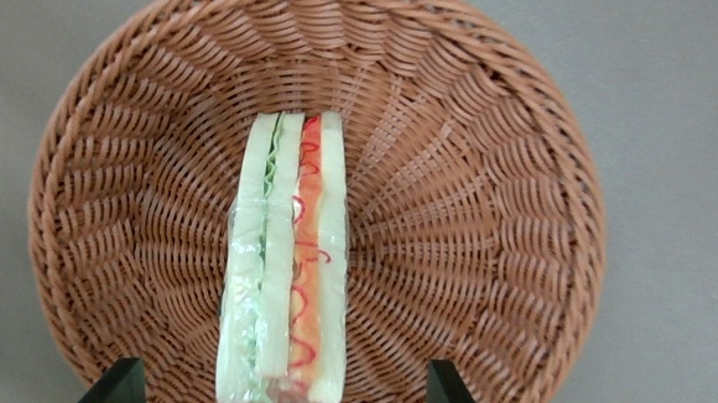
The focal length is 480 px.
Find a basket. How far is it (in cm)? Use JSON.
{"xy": [477, 240], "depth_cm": 27.9}
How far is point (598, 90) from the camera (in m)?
0.263
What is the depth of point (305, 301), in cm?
19.4
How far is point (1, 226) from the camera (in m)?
0.316
